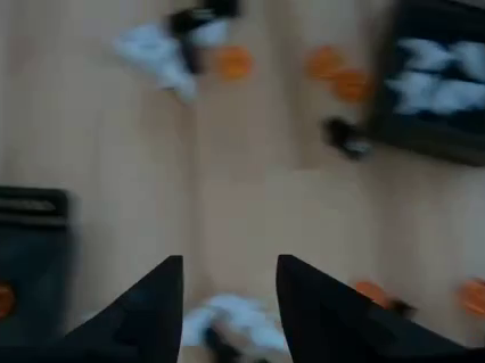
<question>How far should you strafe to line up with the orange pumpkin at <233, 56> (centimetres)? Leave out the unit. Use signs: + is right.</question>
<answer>+2.0</answer>
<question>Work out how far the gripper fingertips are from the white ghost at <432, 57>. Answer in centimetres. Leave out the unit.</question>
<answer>26.0</answer>
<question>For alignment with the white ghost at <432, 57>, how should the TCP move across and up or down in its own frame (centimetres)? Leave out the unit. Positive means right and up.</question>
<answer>+16.2, +6.2</answer>
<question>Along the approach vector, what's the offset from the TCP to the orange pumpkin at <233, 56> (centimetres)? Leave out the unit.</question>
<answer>20.7</answer>
